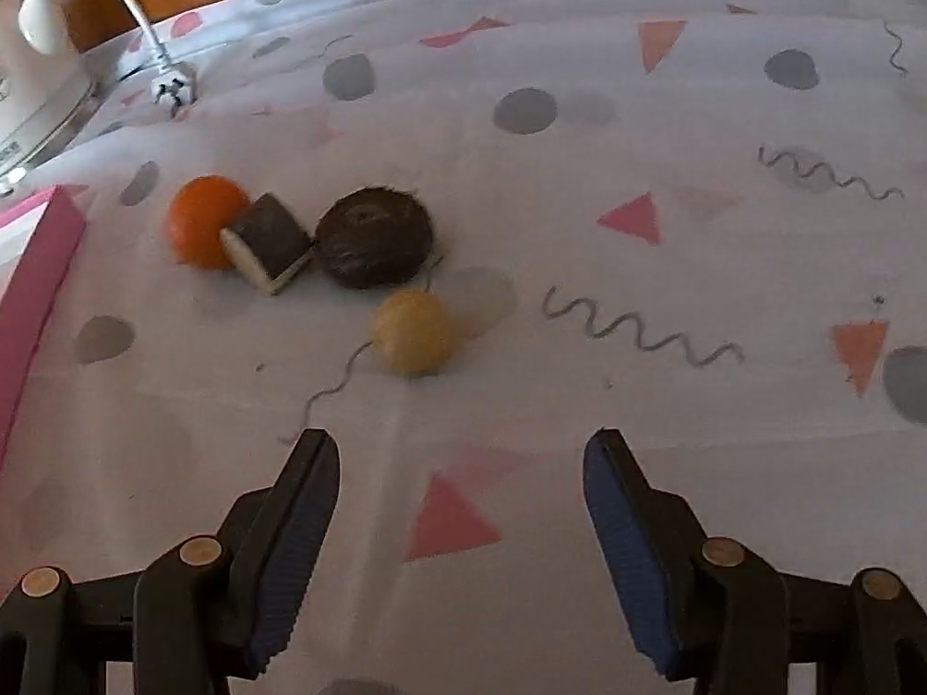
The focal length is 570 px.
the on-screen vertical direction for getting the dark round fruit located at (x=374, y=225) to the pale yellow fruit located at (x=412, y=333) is down
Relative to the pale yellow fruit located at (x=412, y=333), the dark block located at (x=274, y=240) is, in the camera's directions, 51 mm to the left, 30 mm up and 27 mm forward.
